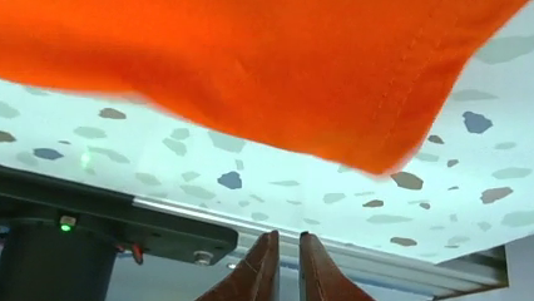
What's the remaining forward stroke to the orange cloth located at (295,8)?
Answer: 36 mm.
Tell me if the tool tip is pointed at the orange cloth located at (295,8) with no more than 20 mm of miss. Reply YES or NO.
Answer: NO.
